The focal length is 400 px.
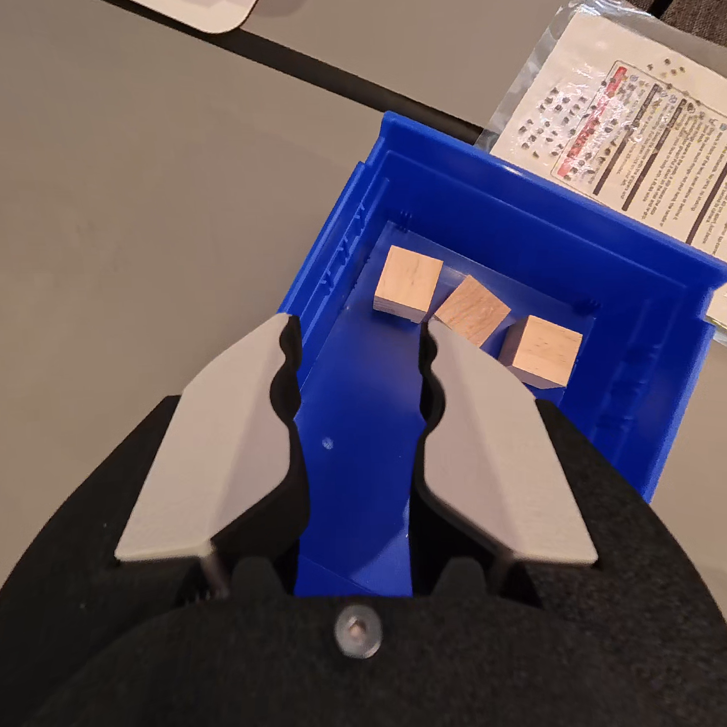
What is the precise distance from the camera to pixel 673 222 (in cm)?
32.5

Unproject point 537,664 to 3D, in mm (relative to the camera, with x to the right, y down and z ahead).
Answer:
(20, 35, 47)

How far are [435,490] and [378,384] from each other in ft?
0.78

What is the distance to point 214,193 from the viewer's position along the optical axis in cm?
32.5

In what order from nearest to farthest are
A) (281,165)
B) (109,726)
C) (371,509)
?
(109,726), (371,509), (281,165)

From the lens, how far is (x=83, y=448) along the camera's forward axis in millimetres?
303

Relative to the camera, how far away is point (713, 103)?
0.34 m

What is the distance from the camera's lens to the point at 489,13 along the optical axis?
345 mm

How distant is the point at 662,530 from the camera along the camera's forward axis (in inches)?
2.60

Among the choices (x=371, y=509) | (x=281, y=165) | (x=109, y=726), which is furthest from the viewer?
(x=281, y=165)

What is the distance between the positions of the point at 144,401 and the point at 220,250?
0.435 feet

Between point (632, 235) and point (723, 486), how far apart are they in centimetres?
21.9

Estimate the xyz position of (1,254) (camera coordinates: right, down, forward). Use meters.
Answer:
(-0.292, -0.089, 0.318)

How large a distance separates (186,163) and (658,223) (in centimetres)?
39.3

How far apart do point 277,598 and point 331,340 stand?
26.4cm

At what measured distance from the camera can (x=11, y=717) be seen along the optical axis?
4.5 cm

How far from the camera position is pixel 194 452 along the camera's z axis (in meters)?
0.08

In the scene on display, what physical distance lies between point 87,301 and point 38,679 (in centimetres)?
33.4

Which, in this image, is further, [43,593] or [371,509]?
[371,509]

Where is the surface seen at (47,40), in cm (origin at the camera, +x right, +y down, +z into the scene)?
(-27.4, -28.1, 33.7)

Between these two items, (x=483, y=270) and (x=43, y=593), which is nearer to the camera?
(x=43, y=593)

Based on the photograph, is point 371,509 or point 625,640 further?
point 371,509

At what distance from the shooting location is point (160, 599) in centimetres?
5.5
